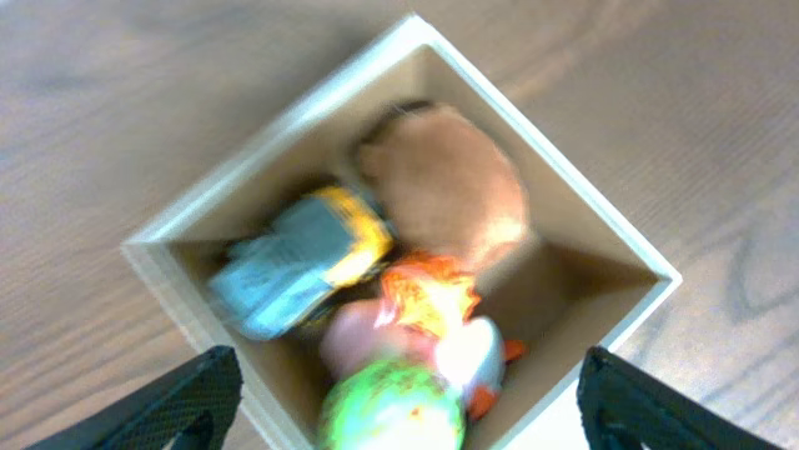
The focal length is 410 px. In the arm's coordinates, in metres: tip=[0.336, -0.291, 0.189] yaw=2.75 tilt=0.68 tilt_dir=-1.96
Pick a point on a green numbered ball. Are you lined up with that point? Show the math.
Green numbered ball: at (390, 408)
Where the gripper would land, going straight down: (400, 337)
Error right in the picture ≈ -0.004 m
Error up in the picture ≈ -0.029 m
Picture right, in the arm's axes = (cos(yaw), sin(yaw)) = (cos(2.75), sin(2.75)) = (-0.924, 0.382)
Picture up, in the arm's axes = (-sin(yaw), cos(yaw)) = (-0.382, -0.924)
Move = error right × picture right + error up × picture up = -0.004 × (-0.924, 0.382) + (-0.029) × (-0.382, -0.924) = (0.015, 0.025) m
Target = tip + move = (0.336, -0.291) + (0.015, 0.025) = (0.351, -0.266) m
Distance to move = √(0.015² + 0.025²) = 0.029 m
Lined up (within 0.02 m)? 0.029 ≥ 0.02, so no
